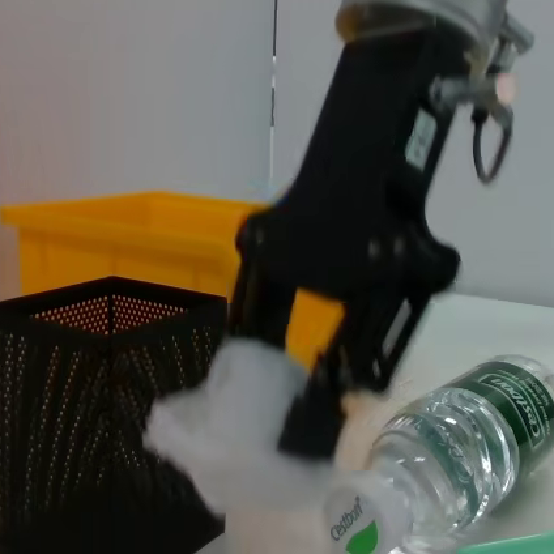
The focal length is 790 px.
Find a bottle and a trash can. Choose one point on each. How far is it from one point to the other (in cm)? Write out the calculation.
Bottle: at (456, 450), depth ≈ 35.5 cm
Trash can: at (82, 357), depth ≈ 29.5 cm
Difference in the image plane ≈ 15.6 cm
Depth difference = 35.5 - 29.5 = 6.0 cm
Distance = √(difference in the image plane² + depth difference²) = √(15.6² + 6.0²) = 16.7 cm
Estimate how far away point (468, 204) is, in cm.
83.0
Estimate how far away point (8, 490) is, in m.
0.330
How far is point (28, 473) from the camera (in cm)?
32.2
